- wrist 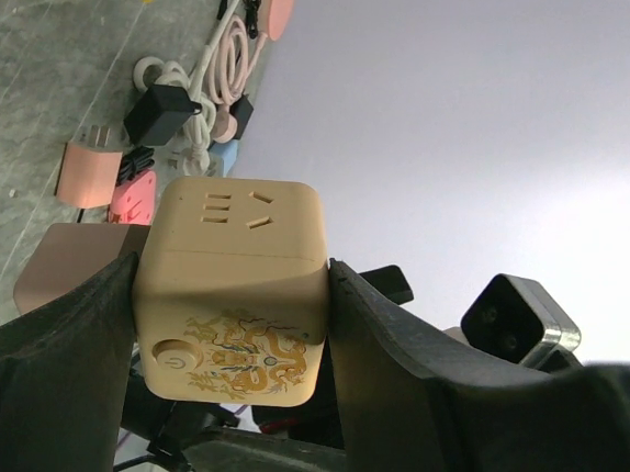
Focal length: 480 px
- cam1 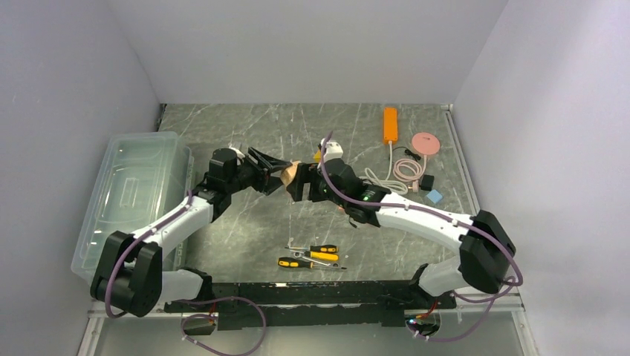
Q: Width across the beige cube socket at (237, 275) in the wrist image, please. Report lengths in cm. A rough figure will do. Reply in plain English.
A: Edge to edge, the beige cube socket at (237, 275) in the wrist image spans 5 cm.
